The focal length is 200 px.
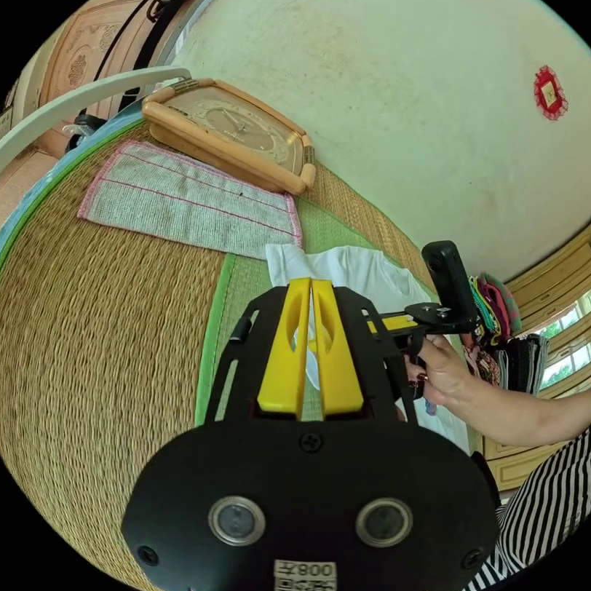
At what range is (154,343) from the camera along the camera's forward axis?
206 mm

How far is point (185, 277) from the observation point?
0.861 feet

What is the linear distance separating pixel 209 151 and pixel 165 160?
8.8cm

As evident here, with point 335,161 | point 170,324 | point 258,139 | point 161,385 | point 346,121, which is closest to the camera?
point 161,385

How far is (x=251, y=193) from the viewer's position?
39.1 cm

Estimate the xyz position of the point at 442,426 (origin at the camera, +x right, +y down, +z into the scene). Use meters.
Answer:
(0.460, 0.431, 0.475)

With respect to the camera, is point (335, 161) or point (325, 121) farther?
point (335, 161)

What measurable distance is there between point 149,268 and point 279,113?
2.256ft

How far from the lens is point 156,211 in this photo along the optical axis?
24.7cm

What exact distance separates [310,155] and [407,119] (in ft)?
1.511

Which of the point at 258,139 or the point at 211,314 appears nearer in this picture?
the point at 211,314

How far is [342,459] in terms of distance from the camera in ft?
0.143

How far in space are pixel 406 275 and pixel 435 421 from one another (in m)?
0.546

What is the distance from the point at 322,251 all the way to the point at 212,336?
0.327 meters

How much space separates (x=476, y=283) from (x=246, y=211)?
1.384 metres

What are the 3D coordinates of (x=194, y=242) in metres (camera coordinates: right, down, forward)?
(-0.152, -0.078, 0.282)

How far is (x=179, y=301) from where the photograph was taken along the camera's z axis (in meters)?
0.244

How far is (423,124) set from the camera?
52.5cm

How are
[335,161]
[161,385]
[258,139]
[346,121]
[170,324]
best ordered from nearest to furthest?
[161,385] < [170,324] < [258,139] < [346,121] < [335,161]

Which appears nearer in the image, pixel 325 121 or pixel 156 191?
pixel 156 191

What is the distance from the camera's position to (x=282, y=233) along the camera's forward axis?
0.384 m

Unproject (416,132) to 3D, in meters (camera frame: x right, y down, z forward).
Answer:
(0.471, -0.647, 0.562)

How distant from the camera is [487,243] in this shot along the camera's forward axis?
3.408 feet
